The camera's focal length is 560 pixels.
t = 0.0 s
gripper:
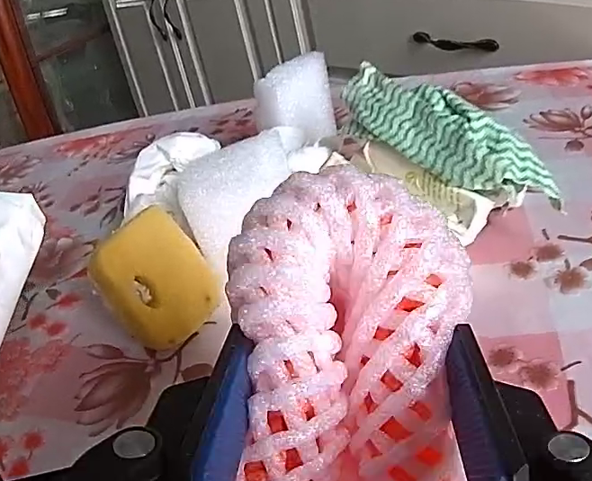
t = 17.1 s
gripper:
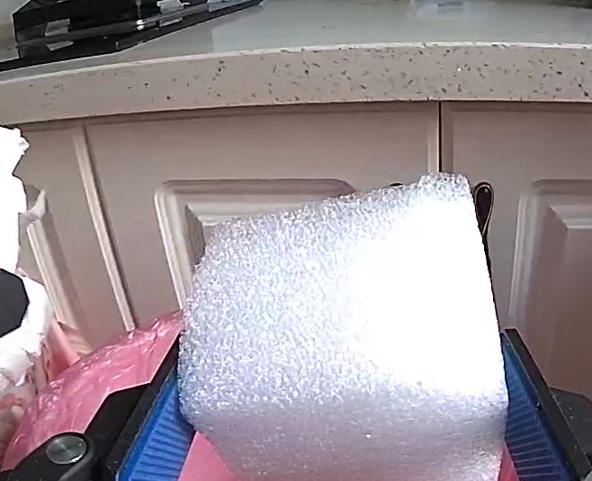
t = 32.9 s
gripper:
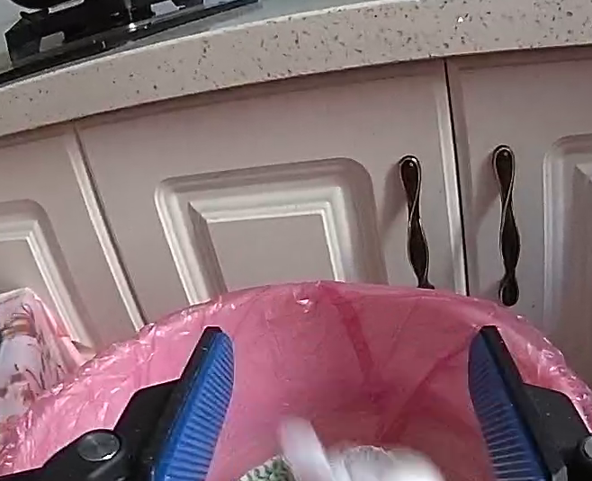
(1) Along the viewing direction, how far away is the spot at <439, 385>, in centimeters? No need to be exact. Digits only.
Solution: 27
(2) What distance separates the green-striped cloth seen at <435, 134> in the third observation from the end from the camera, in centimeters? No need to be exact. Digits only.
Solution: 28
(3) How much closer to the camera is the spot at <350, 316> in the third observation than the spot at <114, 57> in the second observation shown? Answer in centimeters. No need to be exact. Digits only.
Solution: 13
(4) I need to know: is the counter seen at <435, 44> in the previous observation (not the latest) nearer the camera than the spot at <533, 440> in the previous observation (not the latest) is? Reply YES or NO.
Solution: NO
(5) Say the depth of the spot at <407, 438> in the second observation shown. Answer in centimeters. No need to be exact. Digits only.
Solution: 10
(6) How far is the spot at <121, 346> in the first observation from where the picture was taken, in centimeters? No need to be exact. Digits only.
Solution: 31
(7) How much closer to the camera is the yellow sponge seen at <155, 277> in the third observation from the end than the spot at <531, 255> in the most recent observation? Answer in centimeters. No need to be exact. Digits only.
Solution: 10
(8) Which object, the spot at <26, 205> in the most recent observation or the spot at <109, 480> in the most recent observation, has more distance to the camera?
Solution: spot at <26, 205> in the most recent observation
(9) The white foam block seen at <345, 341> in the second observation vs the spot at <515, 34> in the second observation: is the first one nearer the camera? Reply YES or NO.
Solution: YES
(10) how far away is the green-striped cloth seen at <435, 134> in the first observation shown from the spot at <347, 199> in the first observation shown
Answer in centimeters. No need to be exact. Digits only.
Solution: 18
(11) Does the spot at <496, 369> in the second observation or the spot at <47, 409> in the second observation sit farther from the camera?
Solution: spot at <47, 409> in the second observation
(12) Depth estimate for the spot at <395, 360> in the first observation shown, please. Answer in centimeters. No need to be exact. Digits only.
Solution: 11
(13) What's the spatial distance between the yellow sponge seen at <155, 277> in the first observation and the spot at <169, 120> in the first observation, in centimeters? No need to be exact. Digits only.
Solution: 36
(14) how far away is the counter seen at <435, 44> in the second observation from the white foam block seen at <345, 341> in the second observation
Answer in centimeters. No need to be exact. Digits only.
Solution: 28
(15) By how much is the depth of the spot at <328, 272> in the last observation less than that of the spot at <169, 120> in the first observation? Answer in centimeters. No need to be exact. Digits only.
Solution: 17
